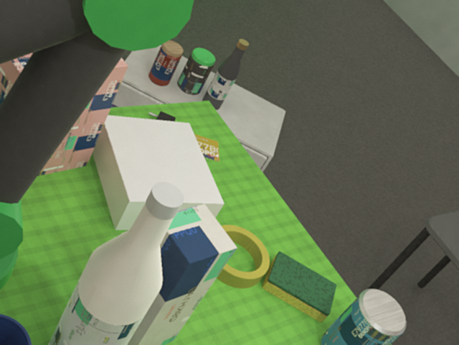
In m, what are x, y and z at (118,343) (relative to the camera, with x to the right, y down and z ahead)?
(-0.113, 0.175, 0.684)

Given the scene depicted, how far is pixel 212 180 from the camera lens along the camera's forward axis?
39.81 inches

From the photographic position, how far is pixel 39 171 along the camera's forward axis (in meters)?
0.70

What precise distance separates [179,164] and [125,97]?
0.98 metres

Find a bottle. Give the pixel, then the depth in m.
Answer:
(120, 278), 0.622 m

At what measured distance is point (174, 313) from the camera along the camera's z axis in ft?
2.55

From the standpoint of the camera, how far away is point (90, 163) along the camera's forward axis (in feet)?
3.34

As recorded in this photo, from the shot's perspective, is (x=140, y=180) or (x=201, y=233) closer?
(x=201, y=233)

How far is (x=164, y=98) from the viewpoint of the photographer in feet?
6.36

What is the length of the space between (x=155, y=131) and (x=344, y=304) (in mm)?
397

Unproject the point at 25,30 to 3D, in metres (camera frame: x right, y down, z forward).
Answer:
(-0.168, -0.116, 0.549)

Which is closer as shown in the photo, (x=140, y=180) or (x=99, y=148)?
(x=140, y=180)

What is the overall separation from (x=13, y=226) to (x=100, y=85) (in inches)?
7.42

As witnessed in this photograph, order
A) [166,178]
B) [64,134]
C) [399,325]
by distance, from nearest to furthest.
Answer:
1. [64,134]
2. [399,325]
3. [166,178]

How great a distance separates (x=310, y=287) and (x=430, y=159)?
8.300 feet

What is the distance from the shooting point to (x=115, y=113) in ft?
3.70

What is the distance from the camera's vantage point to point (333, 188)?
2.81 m

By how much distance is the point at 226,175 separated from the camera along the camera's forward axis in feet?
3.74
